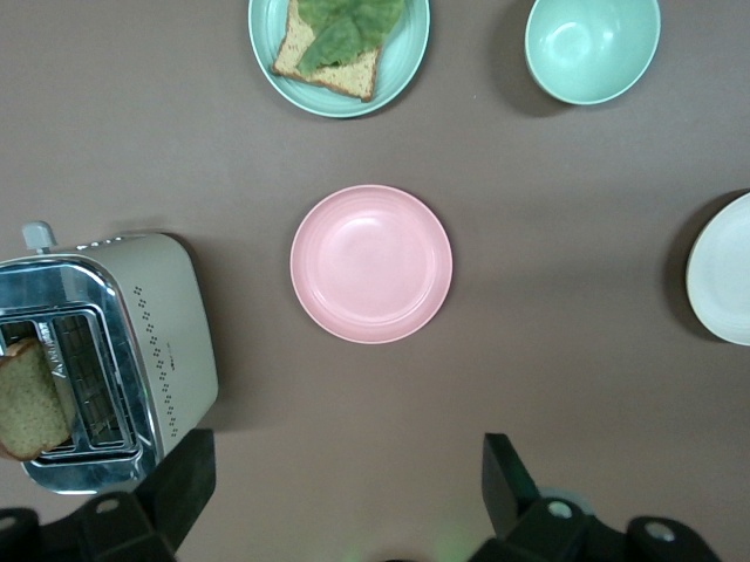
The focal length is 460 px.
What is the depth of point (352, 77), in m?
0.506
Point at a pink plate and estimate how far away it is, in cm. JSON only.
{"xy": [369, 264], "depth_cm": 57.7}
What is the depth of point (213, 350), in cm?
61.0
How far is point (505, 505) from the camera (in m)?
0.123
